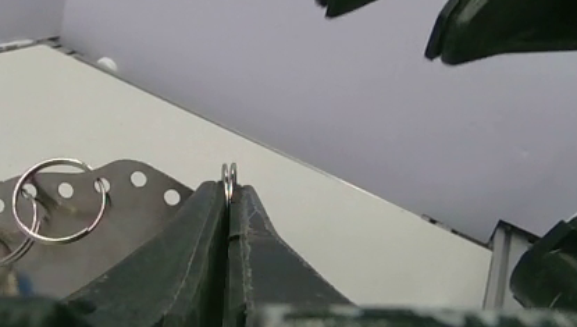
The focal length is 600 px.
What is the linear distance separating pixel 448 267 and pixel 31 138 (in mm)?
482

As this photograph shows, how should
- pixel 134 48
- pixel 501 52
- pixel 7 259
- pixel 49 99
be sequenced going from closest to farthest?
pixel 7 259, pixel 501 52, pixel 49 99, pixel 134 48

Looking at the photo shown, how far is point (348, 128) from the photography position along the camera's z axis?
837 millimetres

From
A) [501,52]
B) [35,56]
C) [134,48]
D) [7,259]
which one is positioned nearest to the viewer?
[7,259]

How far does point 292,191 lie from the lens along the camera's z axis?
726mm

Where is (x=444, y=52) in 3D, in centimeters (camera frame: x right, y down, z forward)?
(4.0, -2.9, 15.5)

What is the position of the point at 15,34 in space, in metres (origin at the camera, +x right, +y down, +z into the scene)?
(-0.420, -0.199, 0.889)

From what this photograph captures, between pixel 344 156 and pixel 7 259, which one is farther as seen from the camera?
pixel 344 156

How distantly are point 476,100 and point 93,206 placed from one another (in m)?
0.679

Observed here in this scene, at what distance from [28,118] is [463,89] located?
531 mm

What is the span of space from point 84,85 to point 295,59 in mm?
294

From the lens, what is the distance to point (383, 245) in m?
0.677

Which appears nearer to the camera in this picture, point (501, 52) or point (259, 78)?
point (501, 52)

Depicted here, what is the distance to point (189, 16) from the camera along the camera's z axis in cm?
87.2

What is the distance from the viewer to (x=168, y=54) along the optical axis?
0.907 metres

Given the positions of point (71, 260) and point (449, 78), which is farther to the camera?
point (449, 78)

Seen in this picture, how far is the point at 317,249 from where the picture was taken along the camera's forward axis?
0.632m

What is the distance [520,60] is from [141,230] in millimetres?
671

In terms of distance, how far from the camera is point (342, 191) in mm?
766

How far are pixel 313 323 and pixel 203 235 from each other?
0.074 m

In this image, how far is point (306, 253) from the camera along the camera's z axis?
2.032 ft

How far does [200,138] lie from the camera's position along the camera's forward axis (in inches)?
30.62

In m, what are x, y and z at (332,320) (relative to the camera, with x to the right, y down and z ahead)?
(0.002, 0.009, 0.034)
